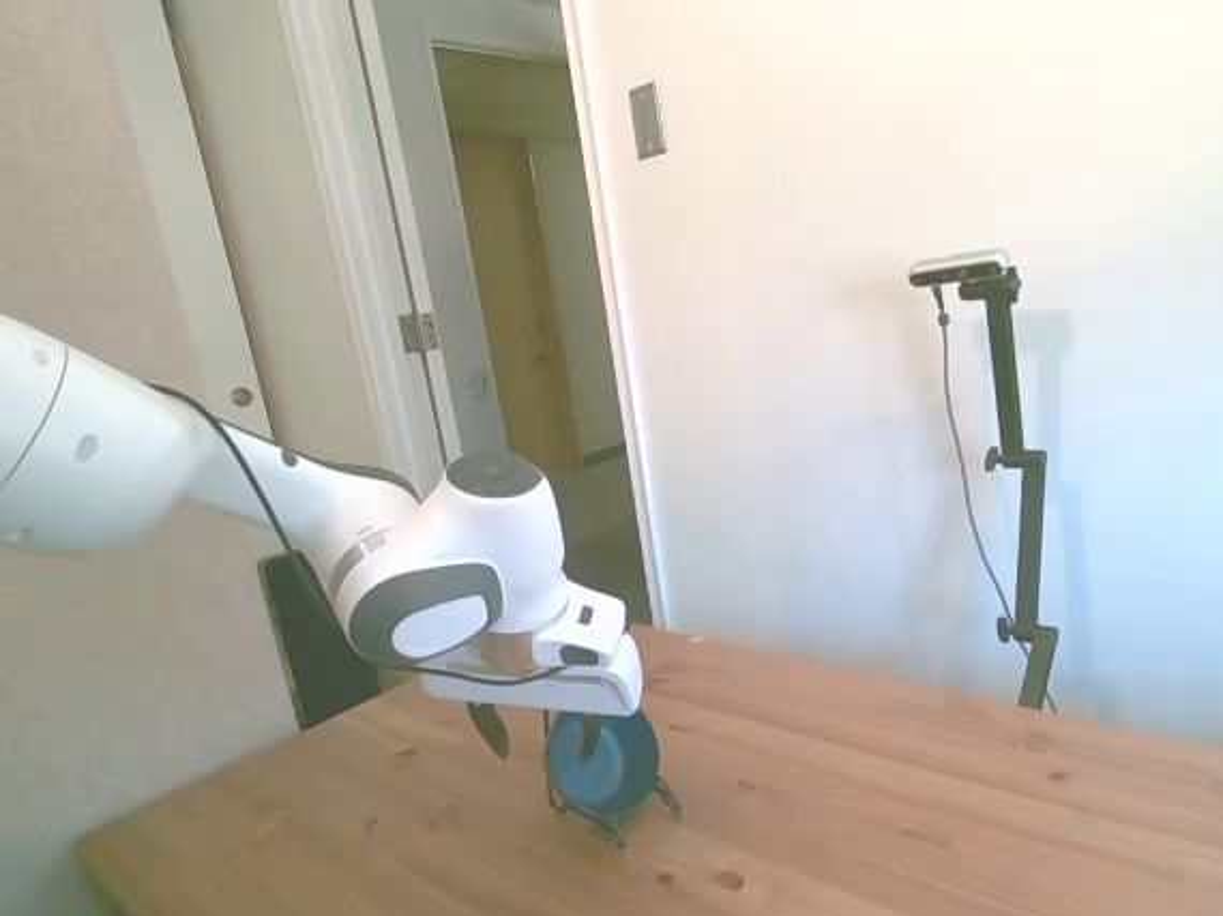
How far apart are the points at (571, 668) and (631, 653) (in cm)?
5.5
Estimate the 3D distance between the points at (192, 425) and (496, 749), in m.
0.44
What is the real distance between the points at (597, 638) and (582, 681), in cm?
6.2
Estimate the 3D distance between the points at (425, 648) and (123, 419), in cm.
24.7
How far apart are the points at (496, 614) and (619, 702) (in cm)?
16.6
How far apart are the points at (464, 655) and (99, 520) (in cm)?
33.5
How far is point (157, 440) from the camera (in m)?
0.46
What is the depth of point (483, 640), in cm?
68.4
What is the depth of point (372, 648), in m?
0.59
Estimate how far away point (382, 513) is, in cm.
63.4
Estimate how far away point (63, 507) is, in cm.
42.5
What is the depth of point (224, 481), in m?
0.58
